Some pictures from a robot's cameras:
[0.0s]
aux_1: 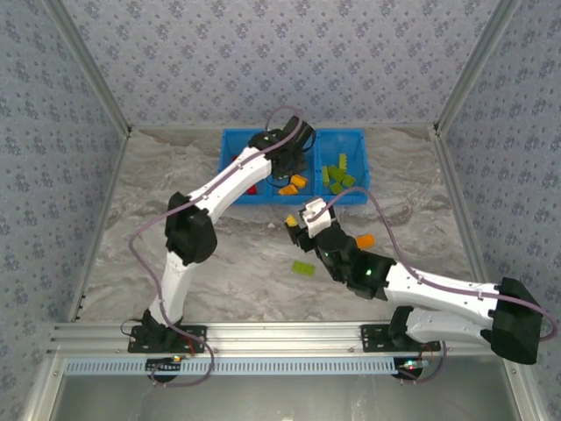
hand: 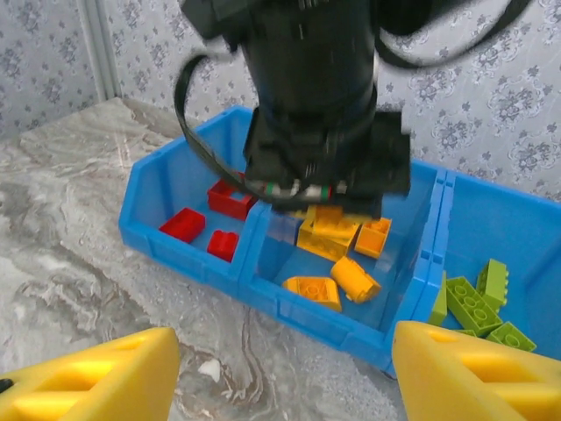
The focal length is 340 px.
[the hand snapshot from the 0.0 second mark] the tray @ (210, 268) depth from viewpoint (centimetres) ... 33.2
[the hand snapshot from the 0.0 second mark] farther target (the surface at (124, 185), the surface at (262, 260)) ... surface at (124, 185)
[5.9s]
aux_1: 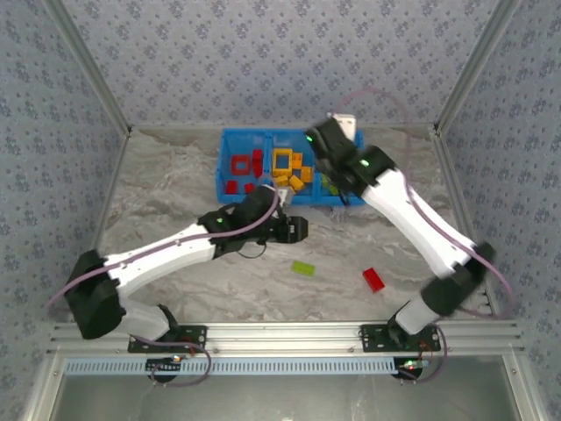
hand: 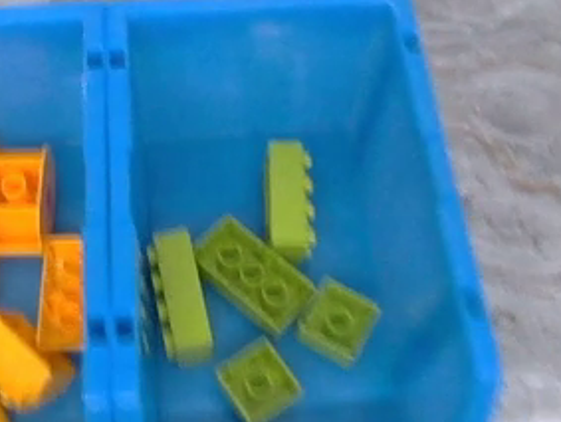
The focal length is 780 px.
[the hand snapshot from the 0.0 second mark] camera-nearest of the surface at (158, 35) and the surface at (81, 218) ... surface at (81, 218)
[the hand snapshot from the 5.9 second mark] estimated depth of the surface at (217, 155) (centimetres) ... 46.9
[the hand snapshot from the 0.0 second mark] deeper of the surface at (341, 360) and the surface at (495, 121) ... surface at (495, 121)
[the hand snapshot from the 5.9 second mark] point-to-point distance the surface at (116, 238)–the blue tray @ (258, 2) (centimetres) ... 14.6
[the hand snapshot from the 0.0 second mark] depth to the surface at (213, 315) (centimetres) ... 35.6
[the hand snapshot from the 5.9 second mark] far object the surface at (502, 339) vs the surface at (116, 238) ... surface at (502, 339)
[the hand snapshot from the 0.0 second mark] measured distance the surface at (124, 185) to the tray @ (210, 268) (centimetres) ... 26.0
